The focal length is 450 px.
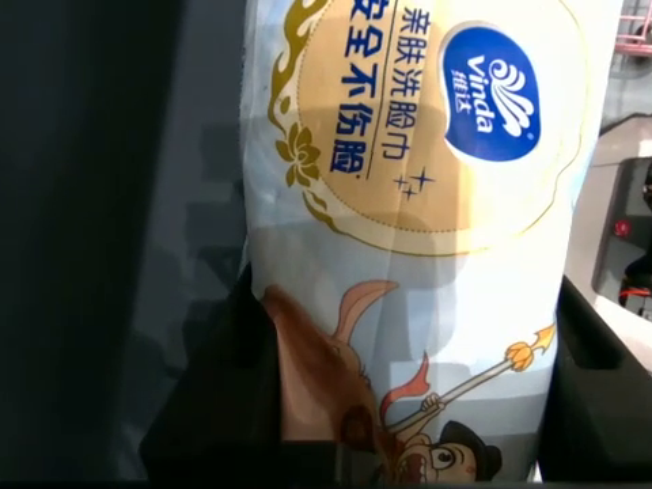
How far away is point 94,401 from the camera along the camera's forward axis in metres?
0.23

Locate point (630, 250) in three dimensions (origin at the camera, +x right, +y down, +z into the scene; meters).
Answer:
(0.638, 0.013, 0.871)

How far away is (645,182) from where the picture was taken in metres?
0.88

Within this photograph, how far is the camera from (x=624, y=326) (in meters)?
0.81

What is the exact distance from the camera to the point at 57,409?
0.22 m

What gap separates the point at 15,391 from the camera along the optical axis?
0.738ft

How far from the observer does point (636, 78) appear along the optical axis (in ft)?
3.18

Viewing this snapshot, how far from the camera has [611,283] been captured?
0.86 m

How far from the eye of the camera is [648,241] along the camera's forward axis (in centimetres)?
86.8

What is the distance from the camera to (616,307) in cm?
83.0
